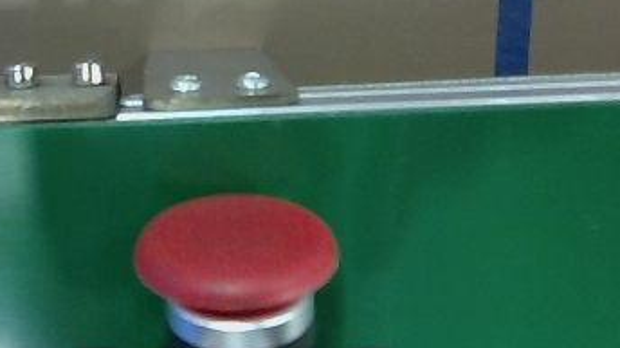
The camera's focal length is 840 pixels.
How wide is the red button near x=238, y=256 from the gripper's point of view?
The red button near x=238, y=256: about 4.3 centimeters.

Looking at this photo, what's the depth of the red button near x=238, y=256?
Somewhere near 17.7 centimeters.

